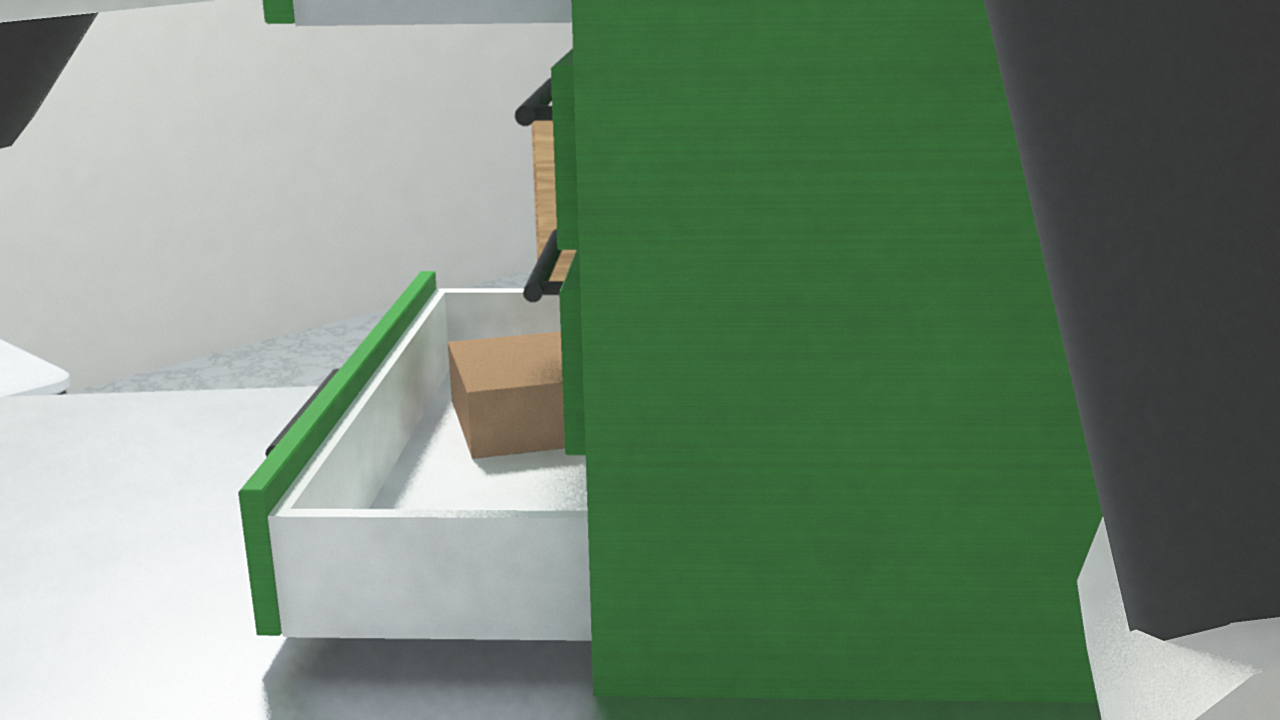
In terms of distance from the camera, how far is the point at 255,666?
24.17 inches

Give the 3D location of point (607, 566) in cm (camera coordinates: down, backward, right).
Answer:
(9.2, -56.4, -1.5)

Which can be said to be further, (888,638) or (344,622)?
(344,622)

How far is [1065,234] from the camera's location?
0.775 ft

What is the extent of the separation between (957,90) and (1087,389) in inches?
10.51

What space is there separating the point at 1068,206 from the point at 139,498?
703 millimetres

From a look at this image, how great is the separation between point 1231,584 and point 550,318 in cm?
74.9

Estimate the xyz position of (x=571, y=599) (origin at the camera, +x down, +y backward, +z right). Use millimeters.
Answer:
(113, -597, -32)

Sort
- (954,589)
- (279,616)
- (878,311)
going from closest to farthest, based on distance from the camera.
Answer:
(878,311) → (954,589) → (279,616)

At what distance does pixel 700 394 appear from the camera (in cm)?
53.6

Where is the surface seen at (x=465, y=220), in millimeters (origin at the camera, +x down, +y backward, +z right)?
(-492, -4454, -615)

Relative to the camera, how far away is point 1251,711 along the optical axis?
0.23 meters

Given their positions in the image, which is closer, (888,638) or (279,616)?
(888,638)

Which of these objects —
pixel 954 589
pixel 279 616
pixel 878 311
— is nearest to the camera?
pixel 878 311

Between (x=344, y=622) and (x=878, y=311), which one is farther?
(x=344, y=622)

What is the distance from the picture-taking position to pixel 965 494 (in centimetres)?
54.5

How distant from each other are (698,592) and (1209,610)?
13.35 inches

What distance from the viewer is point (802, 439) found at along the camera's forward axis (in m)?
0.54

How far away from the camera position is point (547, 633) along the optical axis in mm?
604

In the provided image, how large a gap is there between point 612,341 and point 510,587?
0.14 m

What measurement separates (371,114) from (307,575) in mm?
3657

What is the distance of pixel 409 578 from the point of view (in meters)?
0.60

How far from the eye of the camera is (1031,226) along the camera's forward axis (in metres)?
0.51
